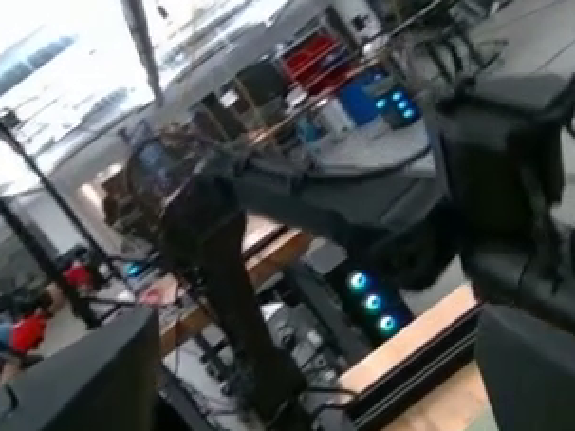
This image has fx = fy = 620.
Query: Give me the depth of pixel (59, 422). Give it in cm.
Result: Roughly 6.5 cm.
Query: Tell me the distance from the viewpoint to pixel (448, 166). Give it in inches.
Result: Roughly 13.5 in.
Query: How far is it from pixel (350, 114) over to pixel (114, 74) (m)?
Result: Roughly 2.015 m.
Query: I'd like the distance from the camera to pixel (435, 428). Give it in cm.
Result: Roughly 68.6 cm.
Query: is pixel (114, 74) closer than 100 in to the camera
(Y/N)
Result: N.
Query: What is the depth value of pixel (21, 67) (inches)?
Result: Roughly 187.8 in.
